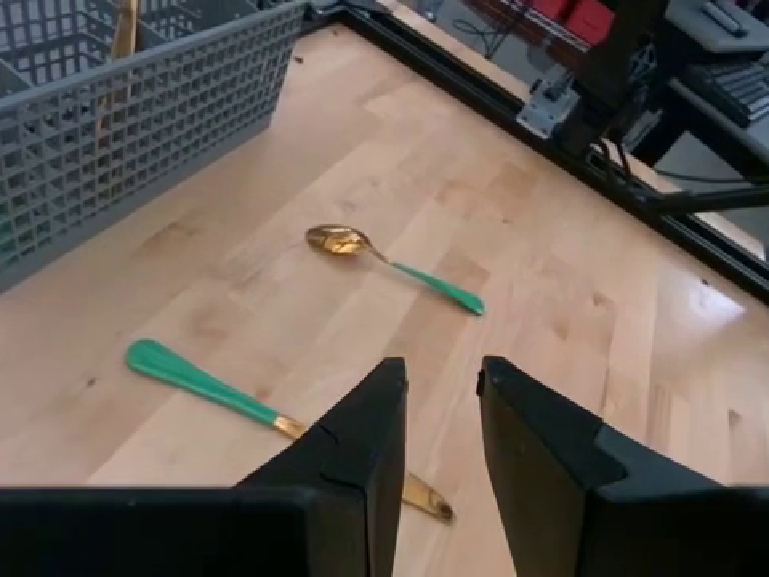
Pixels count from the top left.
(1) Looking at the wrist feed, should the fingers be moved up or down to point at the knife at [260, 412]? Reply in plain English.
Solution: Down, in the camera frame.
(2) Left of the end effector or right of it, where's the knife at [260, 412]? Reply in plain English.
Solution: Pretty sure it's left.
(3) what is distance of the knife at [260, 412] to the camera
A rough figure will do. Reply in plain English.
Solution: Depth: 32 centimeters.
